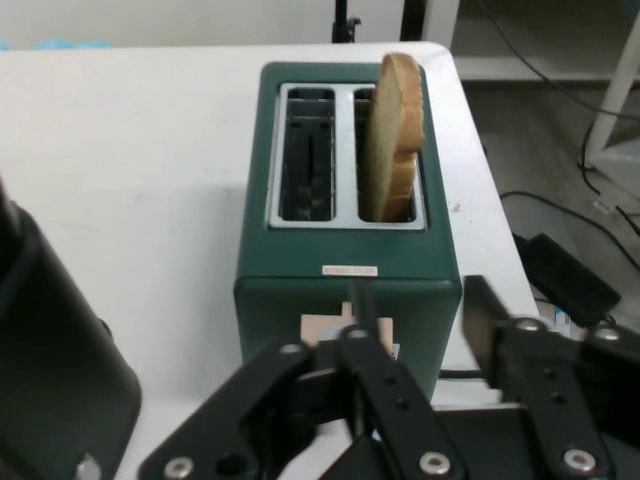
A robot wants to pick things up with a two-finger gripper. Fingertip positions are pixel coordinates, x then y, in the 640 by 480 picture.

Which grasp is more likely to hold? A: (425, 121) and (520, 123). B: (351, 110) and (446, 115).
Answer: B

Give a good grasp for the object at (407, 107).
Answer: [[369, 116], [430, 115]]

